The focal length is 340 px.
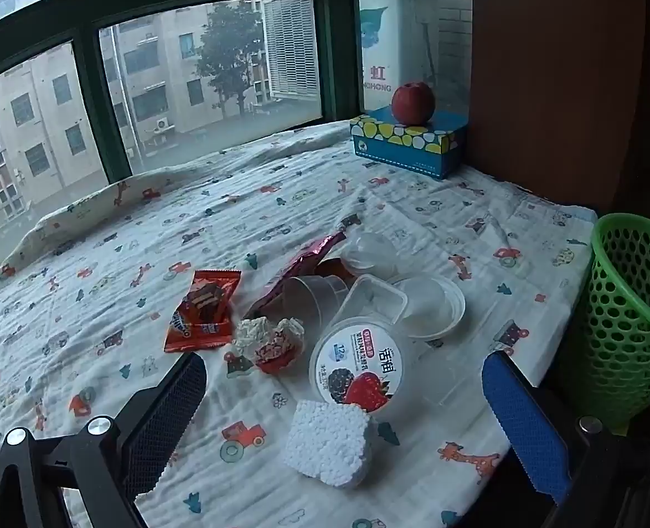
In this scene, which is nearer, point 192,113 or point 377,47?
point 192,113

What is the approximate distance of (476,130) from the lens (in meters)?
0.55

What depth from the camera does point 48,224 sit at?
521mm

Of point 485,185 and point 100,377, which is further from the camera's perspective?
point 485,185

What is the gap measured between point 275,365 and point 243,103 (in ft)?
2.27

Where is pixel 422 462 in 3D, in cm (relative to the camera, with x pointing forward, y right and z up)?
(22.2, 7.3, -15.3)

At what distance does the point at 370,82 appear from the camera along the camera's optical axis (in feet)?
3.54

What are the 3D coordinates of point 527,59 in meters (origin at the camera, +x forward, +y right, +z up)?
(0.401, 0.320, 0.328)

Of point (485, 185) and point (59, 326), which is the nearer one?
point (59, 326)

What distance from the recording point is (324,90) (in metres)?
0.88

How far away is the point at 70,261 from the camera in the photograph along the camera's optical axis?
0.51 m

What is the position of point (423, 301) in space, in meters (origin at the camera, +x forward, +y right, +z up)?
(0.334, 0.100, -0.039)

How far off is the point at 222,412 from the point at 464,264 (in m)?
0.32

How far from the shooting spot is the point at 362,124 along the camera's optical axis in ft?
2.13

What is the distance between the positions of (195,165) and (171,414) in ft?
2.32

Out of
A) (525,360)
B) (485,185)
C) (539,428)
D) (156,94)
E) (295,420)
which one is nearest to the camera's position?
(539,428)

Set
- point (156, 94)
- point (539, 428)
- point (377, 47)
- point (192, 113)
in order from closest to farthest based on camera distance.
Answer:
point (539, 428)
point (156, 94)
point (192, 113)
point (377, 47)

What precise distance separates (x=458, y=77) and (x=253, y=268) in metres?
1.19

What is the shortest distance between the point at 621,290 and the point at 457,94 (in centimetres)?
116.2

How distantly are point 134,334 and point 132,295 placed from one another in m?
0.08

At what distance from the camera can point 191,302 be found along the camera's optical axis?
0.36m

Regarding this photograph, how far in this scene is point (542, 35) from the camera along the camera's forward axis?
14.03 inches

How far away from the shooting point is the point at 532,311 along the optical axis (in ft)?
1.04
